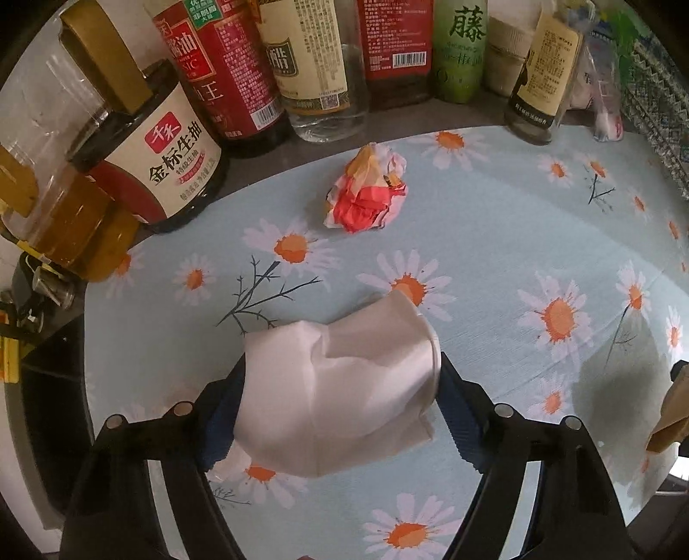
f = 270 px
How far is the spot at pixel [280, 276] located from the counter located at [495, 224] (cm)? Going straight from the spot at pixel [280, 276] to the counter located at [495, 224] covers 14.2 cm.
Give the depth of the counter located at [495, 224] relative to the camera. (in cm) The camera sees the counter located at [495, 224] at a depth of 15.1 cm.
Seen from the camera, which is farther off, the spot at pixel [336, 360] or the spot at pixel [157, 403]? In terms of distance to the camera, between the spot at pixel [336, 360] and the spot at pixel [157, 403] the larger belongs to the spot at pixel [157, 403].
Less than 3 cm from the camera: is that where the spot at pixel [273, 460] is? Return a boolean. False
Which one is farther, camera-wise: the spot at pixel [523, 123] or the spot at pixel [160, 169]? Of the spot at pixel [523, 123] and the spot at pixel [160, 169], the one with the larger depth is the spot at pixel [523, 123].
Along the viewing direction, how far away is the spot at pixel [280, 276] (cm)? The spot at pixel [280, 276] appears at a camera distance of 15.8 cm.
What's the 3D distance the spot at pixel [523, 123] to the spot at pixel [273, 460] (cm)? The distance separating the spot at pixel [523, 123] and the spot at pixel [273, 460] is roughly 28.4 cm.
